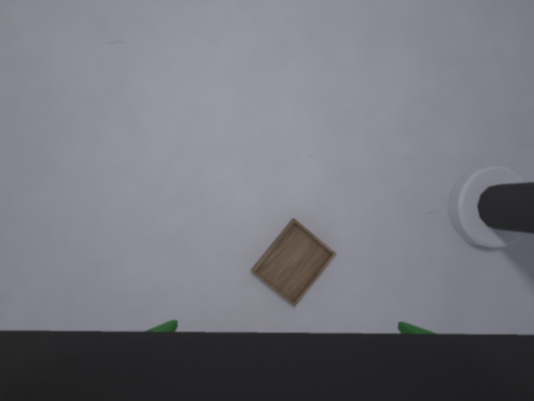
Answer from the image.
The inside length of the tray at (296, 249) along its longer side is 7 cm.
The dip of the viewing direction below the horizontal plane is 84 degrees.
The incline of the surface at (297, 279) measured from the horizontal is 0 degrees.
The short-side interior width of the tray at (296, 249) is 5 cm.
